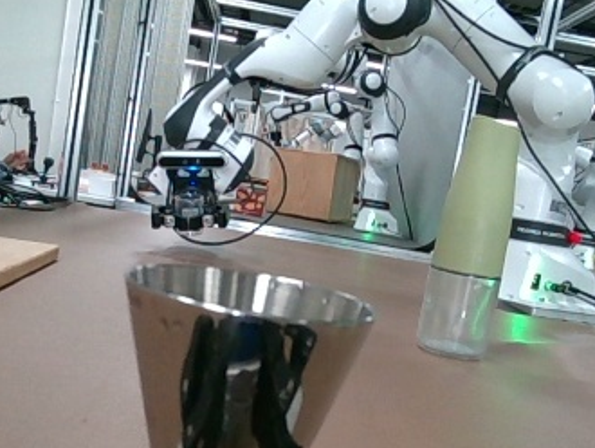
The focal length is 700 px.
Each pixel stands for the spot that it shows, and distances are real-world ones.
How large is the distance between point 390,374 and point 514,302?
0.647 meters

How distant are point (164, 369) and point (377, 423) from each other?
1.129 ft

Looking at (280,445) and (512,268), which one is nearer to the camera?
(280,445)

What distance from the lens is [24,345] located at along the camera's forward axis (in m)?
0.469

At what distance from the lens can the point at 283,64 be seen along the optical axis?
1.196 metres

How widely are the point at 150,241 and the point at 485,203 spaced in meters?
0.752

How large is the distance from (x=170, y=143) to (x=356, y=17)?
37.6 centimetres

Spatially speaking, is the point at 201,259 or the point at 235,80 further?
the point at 235,80

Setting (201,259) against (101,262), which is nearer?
(101,262)

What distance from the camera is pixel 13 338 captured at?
479 mm

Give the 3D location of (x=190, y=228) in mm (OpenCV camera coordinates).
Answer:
(-170, 9, 1107)

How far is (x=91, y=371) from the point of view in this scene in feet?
1.441

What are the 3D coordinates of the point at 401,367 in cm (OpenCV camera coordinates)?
(9.0, 12.6, 60.4)

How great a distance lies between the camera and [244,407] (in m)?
0.108

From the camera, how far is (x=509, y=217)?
0.688m

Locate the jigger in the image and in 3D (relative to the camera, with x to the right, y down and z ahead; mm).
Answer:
(238, 405), at (-9, 29, 108)

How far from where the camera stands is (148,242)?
4.066 ft

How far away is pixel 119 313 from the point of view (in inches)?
24.42
